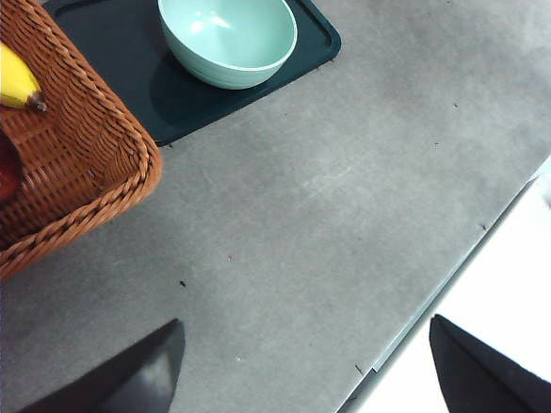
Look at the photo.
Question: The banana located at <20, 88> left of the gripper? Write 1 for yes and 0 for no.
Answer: 1

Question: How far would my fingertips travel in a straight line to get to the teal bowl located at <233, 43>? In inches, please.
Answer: Around 15.1 in, I'd say.

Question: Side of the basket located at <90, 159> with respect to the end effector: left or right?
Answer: Pretty sure it's left.

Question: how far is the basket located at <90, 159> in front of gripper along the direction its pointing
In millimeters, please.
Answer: 214 mm along the approach axis.

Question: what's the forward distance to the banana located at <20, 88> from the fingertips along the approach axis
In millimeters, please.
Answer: Estimated 203 mm.

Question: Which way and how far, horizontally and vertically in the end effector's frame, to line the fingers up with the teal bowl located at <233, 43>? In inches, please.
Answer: It's 3.0 in left and 3.6 in up in the gripper's frame.

